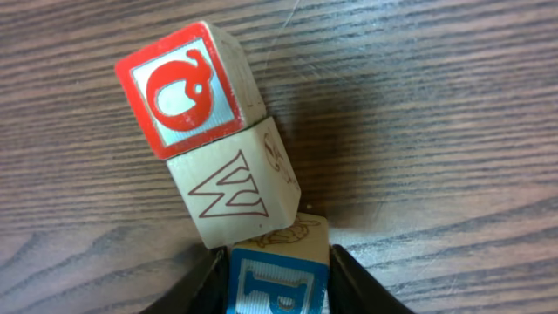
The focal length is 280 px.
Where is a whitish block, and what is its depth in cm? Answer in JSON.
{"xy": [233, 175], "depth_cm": 8.0}
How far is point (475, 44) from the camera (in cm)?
8.9
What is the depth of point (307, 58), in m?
0.098
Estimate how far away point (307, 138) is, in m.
0.105
